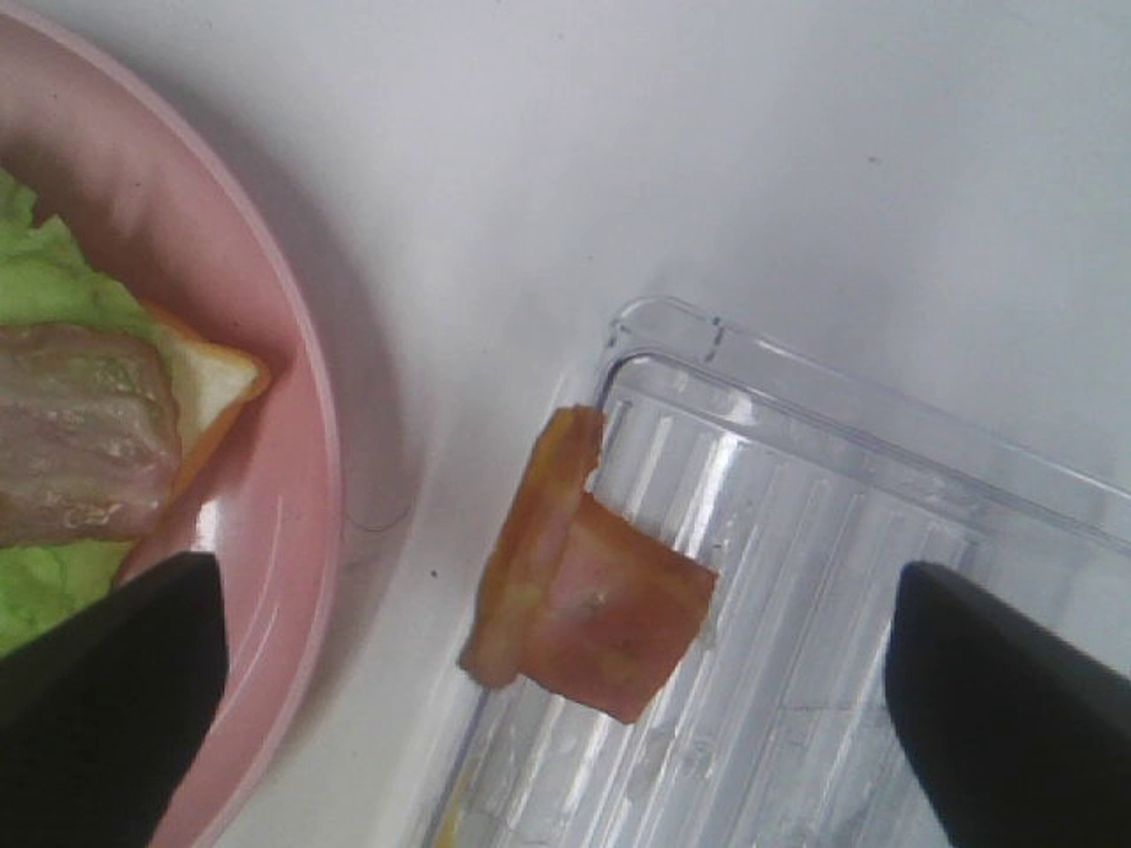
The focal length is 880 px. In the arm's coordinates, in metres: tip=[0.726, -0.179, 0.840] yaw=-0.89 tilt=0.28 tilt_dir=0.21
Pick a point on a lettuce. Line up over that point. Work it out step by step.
Lettuce: pixel (48, 283)
Where the gripper would land: (550, 580)
Gap right in the image ≈ -0.091 m
Gap up in the image ≈ 0.044 m
Image right, in the arm's axes = (cos(yaw), sin(yaw)) = (cos(-0.89), sin(-0.89)) = (0.629, -0.777)
Image up, in the arm's axes = (-sin(yaw), cos(yaw)) = (0.777, 0.629)
Move = gap right × image right + gap up × image up = -0.091 × (0.629, -0.777) + 0.044 × (0.777, 0.629) = (-0.023, 0.098) m
Goal = tip + move = (0.726, -0.179) + (-0.023, 0.098) = (0.703, -0.081) m
Length of the move = √((-0.023)² + 0.098²) = 0.101 m
Lined up before the move (within 0.02 m)? 0.101 ≥ 0.02, so no
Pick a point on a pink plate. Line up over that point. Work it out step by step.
Pink plate: pixel (163, 219)
Where the gripper would land: (550, 580)
Gap right in the image ≈ -0.076 m
Gap up in the image ≈ 0.059 m
Image right, in the arm's axes = (cos(yaw), sin(yaw)) = (cos(-0.89), sin(-0.89)) = (0.629, -0.777)
Image up, in the arm's axes = (-sin(yaw), cos(yaw)) = (0.777, 0.629)
Move = gap right × image right + gap up × image up = -0.076 × (0.629, -0.777) + 0.059 × (0.777, 0.629) = (-0.002, 0.096) m
Goal = tip + move = (0.726, -0.179) + (-0.002, 0.096) = (0.724, -0.083) m
Length of the move = √((-0.002)² + 0.096²) = 0.096 m
Lined up before the move (within 0.02 m)? 0.096 ≥ 0.02, so no
